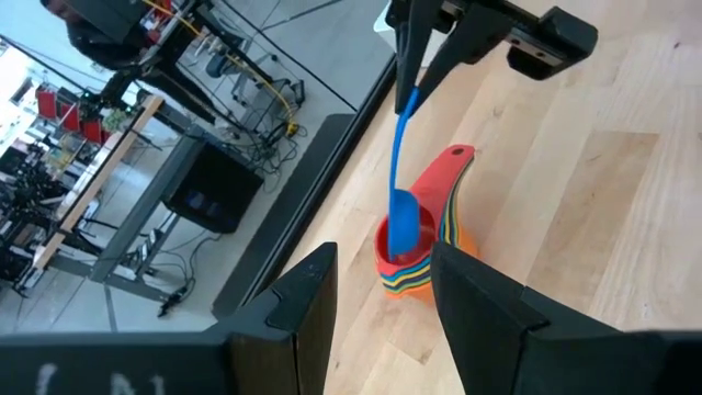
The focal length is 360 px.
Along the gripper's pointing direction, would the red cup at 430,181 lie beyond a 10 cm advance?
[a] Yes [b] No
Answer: a
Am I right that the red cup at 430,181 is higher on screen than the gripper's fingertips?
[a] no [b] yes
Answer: b
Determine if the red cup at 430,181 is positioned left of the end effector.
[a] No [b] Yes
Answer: a
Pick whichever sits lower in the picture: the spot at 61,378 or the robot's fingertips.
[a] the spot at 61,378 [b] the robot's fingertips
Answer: a
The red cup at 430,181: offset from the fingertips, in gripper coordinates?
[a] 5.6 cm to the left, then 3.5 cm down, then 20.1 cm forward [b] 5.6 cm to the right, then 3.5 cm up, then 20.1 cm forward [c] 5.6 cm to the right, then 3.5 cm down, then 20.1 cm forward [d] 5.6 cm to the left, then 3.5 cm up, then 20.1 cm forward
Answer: c
